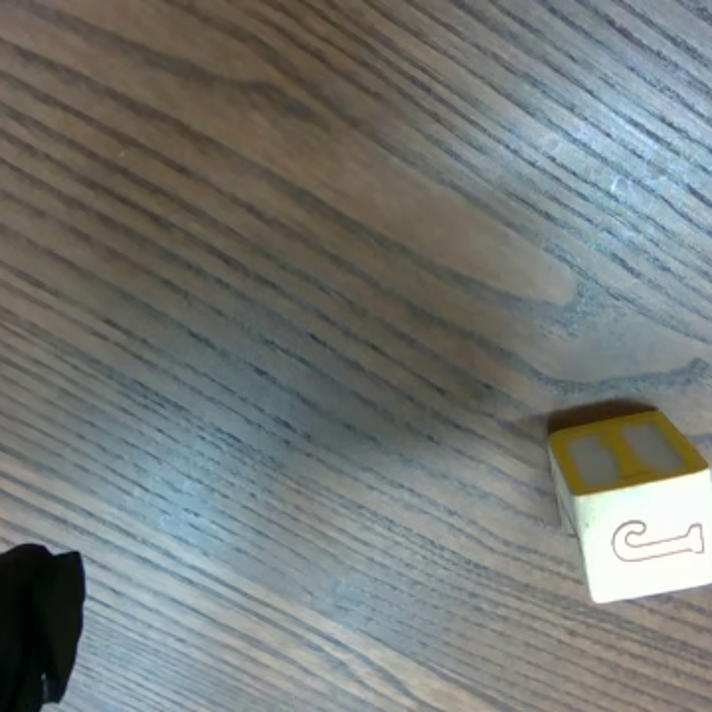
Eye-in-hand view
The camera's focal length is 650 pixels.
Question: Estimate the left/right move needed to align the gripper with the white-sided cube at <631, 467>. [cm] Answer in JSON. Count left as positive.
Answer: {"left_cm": -6}

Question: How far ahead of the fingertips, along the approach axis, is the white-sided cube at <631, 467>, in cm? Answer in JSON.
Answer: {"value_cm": 5}

